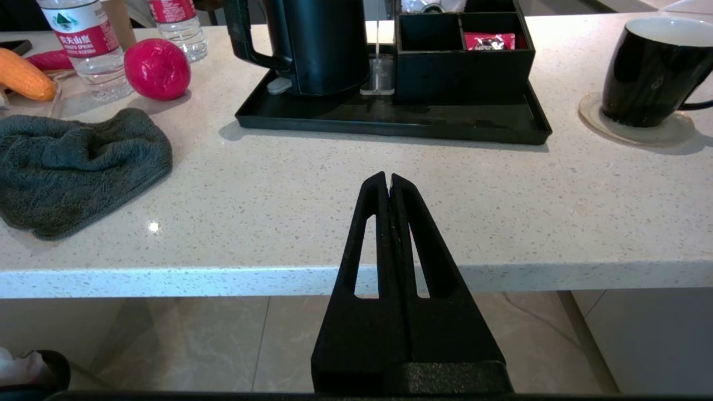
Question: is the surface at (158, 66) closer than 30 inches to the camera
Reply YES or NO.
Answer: YES

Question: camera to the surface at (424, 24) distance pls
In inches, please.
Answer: 19.5

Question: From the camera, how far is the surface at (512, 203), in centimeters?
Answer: 33.9

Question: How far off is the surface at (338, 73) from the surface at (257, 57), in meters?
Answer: 0.103

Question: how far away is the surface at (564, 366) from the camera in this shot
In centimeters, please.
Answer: 105.1

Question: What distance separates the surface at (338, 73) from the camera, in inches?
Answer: 18.5

